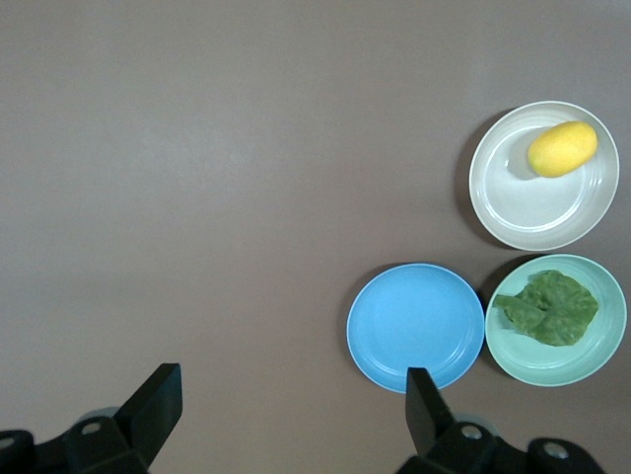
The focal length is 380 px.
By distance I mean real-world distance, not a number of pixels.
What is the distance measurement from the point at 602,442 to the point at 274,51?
2.501ft

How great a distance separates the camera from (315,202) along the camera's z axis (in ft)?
1.792

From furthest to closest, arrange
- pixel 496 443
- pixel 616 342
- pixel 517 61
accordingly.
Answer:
pixel 616 342 > pixel 517 61 > pixel 496 443

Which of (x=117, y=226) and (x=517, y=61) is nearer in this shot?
(x=517, y=61)

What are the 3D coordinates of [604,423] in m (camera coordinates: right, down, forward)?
(0.442, 0.280, 0.586)

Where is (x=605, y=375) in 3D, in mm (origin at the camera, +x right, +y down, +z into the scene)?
(435, 203, 574)

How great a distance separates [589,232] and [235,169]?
51.2 centimetres

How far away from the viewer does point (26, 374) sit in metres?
0.605

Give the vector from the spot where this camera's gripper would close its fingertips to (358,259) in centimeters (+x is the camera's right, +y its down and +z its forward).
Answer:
(6.8, -3.6, 39.4)

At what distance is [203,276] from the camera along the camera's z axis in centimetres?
56.9

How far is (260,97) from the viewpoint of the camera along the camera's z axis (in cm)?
52.4

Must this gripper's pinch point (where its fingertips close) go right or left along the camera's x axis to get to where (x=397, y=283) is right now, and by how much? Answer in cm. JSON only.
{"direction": "right", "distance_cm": 12.5}

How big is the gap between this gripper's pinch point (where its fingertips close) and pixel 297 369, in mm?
447

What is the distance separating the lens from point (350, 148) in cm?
53.2

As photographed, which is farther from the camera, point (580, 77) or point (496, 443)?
point (580, 77)

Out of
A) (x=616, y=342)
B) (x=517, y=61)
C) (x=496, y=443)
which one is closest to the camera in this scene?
(x=496, y=443)

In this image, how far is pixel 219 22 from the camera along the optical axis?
0.510 meters

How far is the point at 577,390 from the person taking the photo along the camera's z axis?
0.579 meters

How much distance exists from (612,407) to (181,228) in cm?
70.6

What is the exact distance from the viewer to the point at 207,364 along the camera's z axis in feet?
1.944

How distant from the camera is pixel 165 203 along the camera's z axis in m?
0.553

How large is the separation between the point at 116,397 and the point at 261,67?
552 mm

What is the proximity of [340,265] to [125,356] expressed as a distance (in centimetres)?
36.7

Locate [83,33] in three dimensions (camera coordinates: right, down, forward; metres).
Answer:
(-0.321, -0.284, 0.517)

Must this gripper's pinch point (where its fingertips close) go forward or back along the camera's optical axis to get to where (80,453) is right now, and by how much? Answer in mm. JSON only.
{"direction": "back", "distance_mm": 68}

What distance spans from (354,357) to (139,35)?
0.539 m
